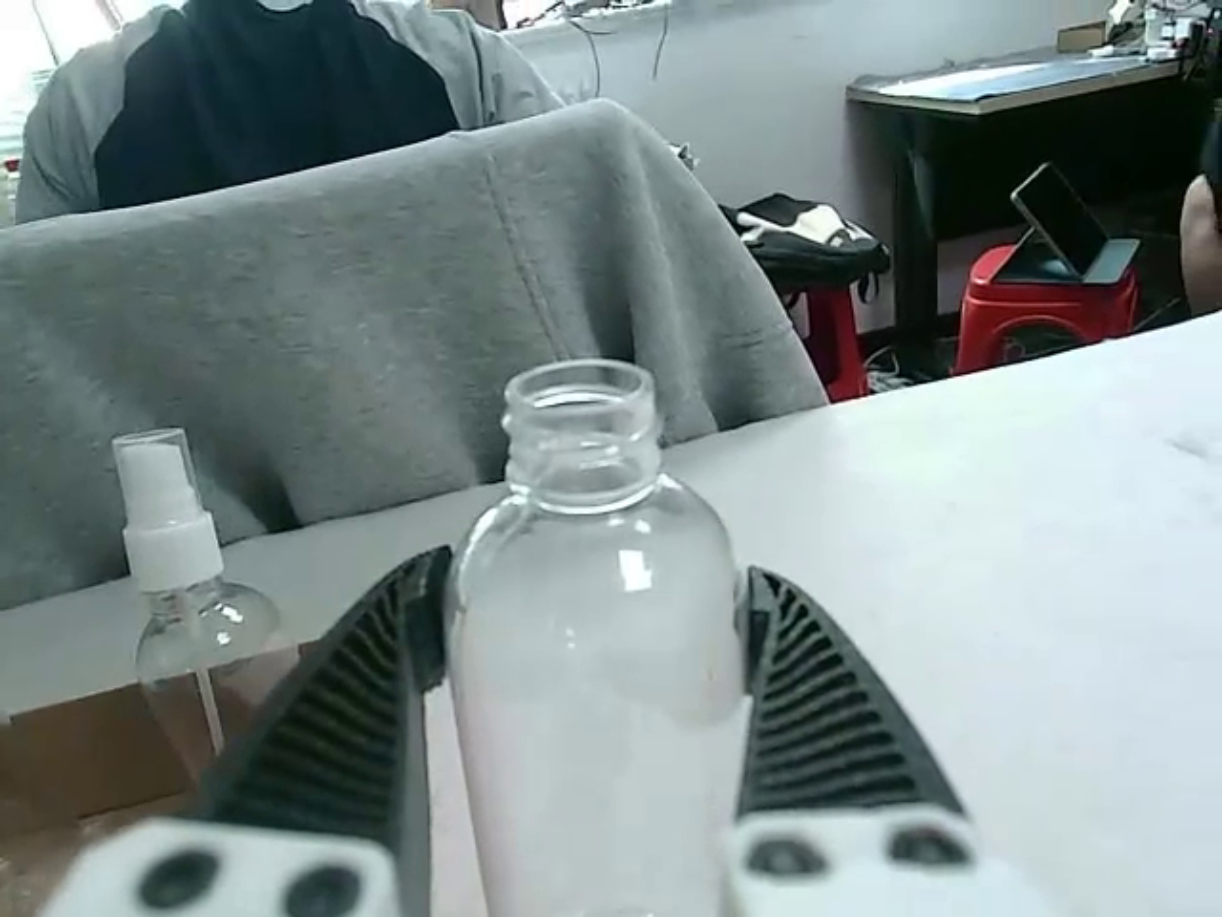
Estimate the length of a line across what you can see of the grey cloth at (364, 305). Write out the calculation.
Real span: about 19.1 cm
Opposite edges: (330, 166), (412, 498)
Apparent span = sqrt((412 - 330)^2 + (498 - 166)^2) = 342 px
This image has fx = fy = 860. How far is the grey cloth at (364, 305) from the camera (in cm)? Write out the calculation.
Distance = focal length * real span / apparent span = 860 * 19.1 / 342 = 48.0 cm
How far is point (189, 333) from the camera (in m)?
0.448
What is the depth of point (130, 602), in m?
0.491
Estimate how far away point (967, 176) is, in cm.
211.5
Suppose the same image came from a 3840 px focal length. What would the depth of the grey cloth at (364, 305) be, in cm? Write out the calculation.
Distance = focal length * real span / apparent span = 3840 * 19.1 / 342 = 214.5 cm
